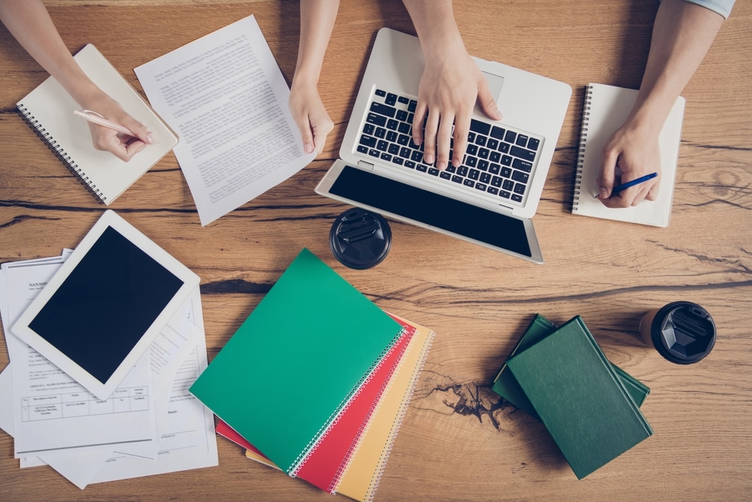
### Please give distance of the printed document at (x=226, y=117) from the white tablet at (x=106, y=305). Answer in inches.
14.1 in

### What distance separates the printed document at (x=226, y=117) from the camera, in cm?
97.9 cm

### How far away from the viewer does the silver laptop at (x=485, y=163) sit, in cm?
94.2 cm

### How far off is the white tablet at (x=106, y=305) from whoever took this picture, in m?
0.955 m

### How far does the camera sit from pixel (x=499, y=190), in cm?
93.7 cm

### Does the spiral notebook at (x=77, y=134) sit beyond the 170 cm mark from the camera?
Nope

